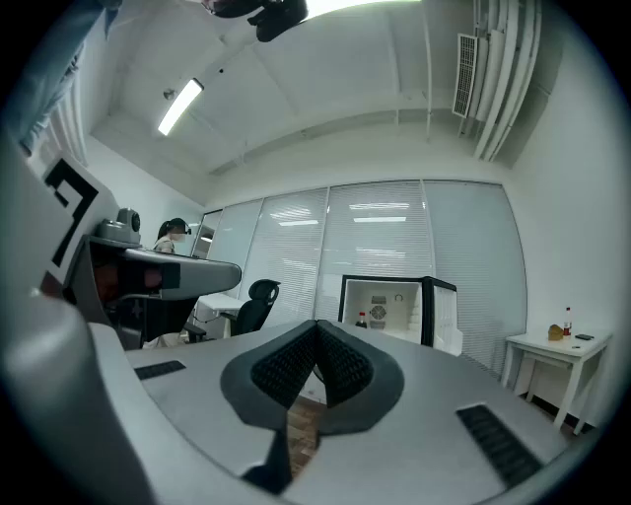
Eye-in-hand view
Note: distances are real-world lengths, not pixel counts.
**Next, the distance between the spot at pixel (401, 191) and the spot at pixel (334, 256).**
About 1.0 m

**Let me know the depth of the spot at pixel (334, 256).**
About 1.5 m

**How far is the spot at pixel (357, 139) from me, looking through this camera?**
About 1.9 m

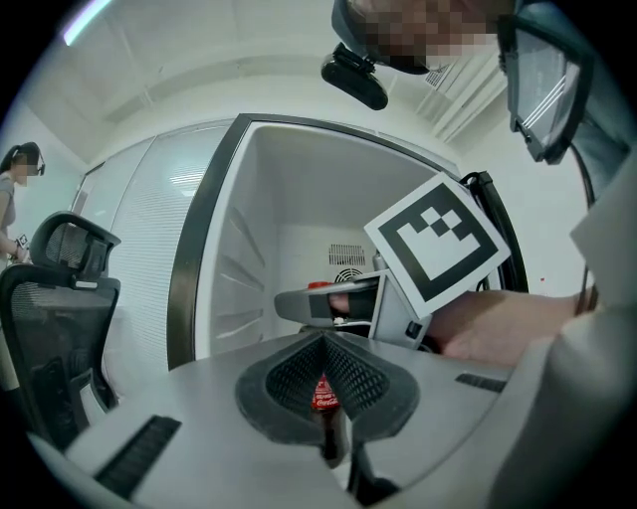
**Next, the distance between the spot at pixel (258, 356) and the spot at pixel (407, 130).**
About 2.0 m

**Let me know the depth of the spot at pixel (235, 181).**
About 0.1 m

